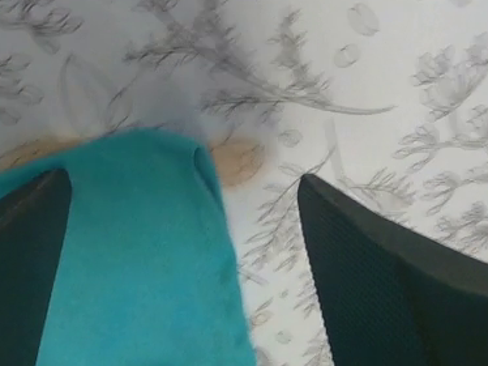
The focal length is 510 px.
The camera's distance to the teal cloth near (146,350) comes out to 183 mm.
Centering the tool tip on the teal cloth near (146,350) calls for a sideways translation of 12 mm left.
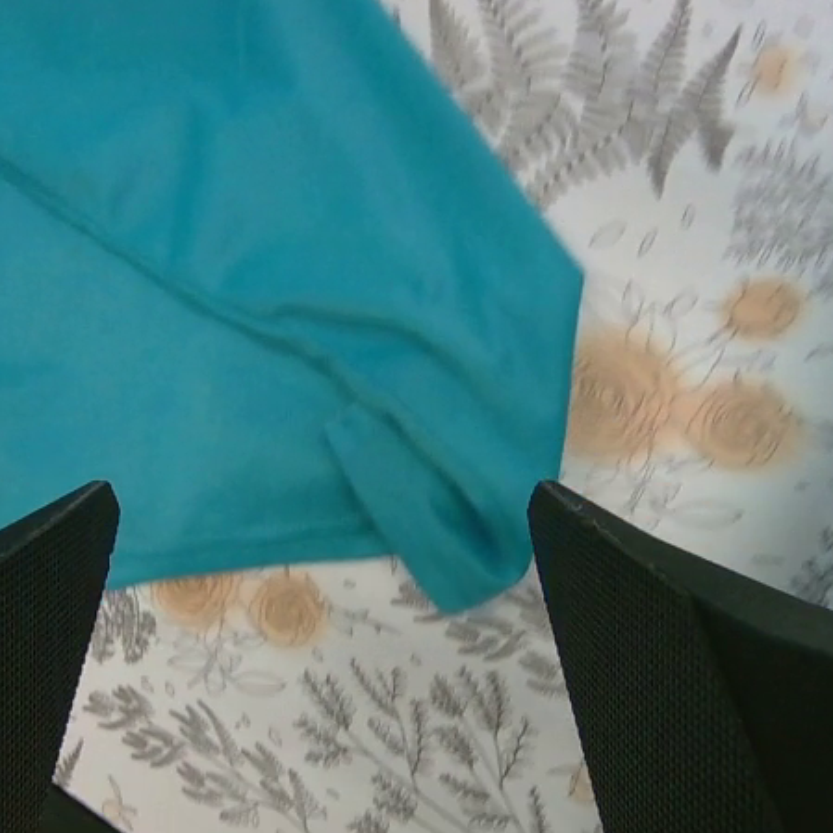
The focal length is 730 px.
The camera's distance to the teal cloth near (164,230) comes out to 304 mm.
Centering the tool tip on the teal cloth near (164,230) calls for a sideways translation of 67 mm left.
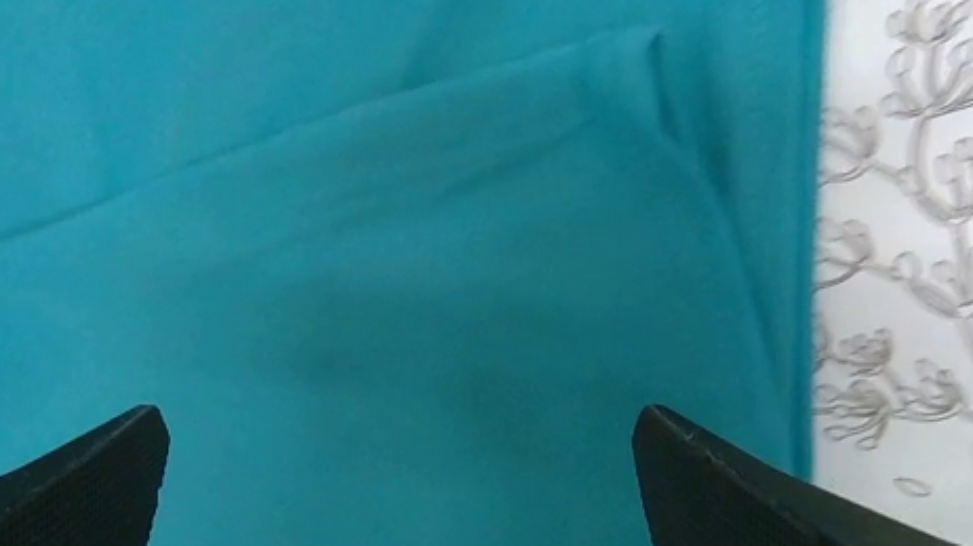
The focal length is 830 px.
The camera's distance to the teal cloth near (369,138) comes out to 198 mm.
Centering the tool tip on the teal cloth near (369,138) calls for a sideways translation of 7 mm left.
